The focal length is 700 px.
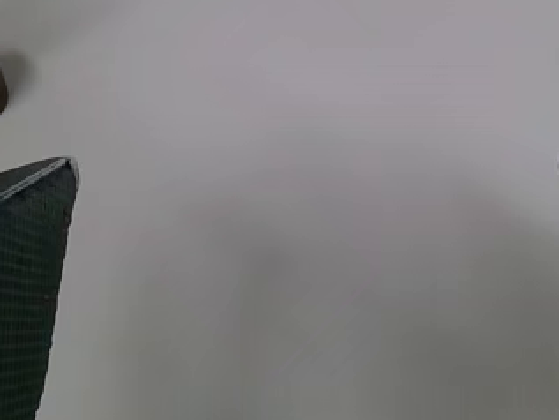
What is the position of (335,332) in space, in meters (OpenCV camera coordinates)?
(0.012, 0.026, 0.155)

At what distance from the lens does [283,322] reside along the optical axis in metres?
0.16

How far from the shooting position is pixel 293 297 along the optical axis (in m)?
0.16

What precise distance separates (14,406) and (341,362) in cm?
8.5

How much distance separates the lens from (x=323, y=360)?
0.15 meters

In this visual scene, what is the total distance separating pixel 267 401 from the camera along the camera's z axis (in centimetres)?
14.5

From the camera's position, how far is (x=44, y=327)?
90 mm

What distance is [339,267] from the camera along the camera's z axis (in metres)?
0.16

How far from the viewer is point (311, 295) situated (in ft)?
0.53

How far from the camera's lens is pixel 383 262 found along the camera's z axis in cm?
16.4

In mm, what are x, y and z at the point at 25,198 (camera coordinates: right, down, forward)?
(-30, -1, 83)

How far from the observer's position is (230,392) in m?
0.14

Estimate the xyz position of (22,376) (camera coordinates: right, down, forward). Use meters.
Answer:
(-0.030, 0.019, 0.081)
